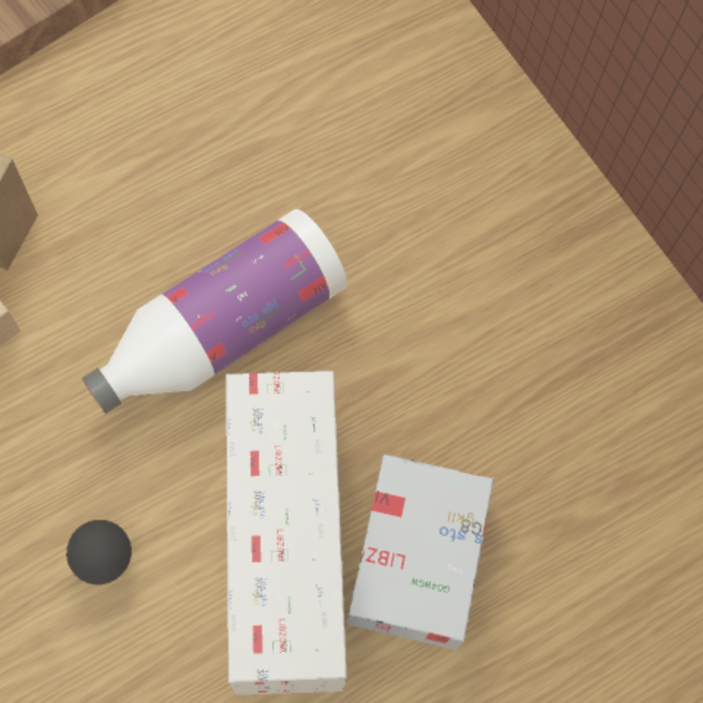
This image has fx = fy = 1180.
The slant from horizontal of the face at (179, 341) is 23 deg.
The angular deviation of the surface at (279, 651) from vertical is 90 deg.
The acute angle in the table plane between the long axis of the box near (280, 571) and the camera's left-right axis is 87 deg.
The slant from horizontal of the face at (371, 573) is 0 deg.
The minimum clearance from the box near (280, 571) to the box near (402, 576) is 0.5 cm.
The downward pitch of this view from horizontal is 69 deg.
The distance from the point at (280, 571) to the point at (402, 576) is 8.8 cm.
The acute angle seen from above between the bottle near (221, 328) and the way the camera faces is 49 deg.
